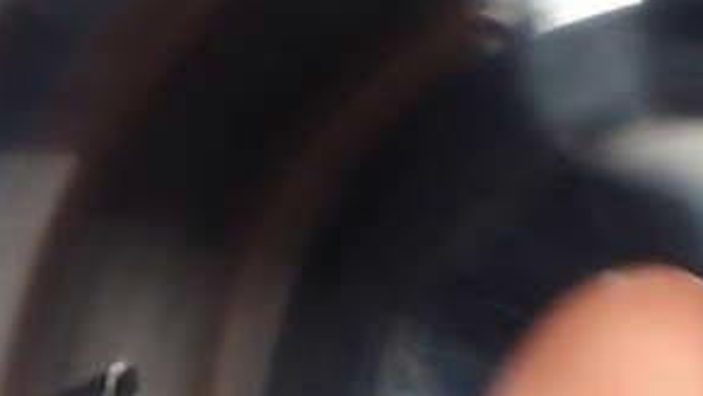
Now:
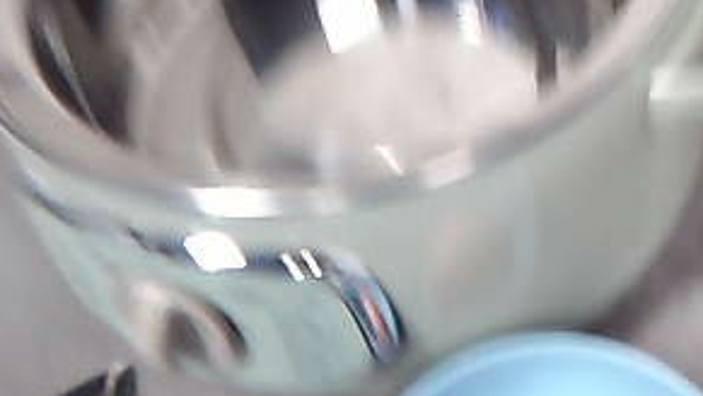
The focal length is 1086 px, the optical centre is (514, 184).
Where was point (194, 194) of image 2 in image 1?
out of view
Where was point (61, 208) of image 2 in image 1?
out of view
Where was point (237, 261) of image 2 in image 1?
out of view
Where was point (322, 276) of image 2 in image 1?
out of view
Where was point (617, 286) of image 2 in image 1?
out of view
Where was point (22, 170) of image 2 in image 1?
out of view
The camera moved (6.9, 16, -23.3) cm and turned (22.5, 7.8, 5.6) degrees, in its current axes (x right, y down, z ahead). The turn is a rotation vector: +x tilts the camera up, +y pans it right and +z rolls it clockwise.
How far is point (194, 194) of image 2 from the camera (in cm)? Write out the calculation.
Match in image 1: out of view, so can't triangulate
Depth by eye: about 28.4 cm
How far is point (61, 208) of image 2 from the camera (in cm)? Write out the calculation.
Match in image 1: out of view, so can't triangulate
Depth by eye: about 31.1 cm
